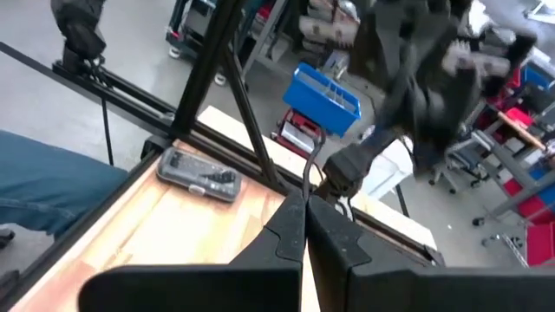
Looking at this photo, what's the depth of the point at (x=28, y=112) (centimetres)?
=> roughly 136.5 cm
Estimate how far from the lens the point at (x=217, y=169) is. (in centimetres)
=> roughly 56.0 cm
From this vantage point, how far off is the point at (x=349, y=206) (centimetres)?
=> roughly 68.4 cm
